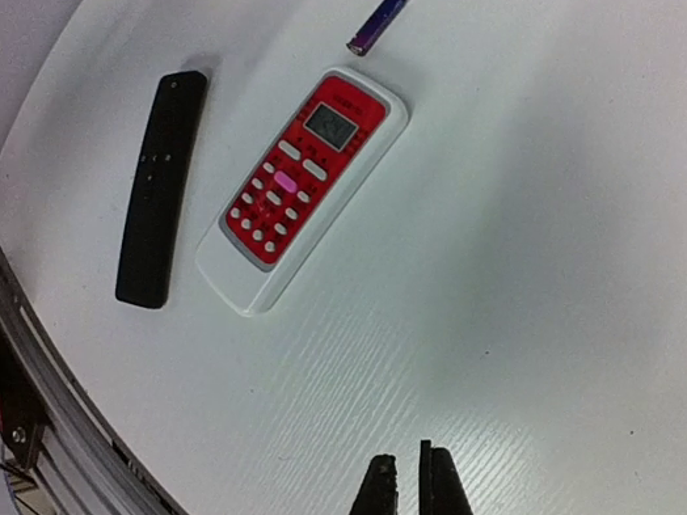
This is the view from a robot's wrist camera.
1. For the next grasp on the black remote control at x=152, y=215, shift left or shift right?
Left
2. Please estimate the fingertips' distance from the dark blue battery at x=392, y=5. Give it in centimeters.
About 22.6 cm
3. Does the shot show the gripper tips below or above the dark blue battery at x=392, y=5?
Below
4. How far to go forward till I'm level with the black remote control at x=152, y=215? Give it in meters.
About 0.165 m
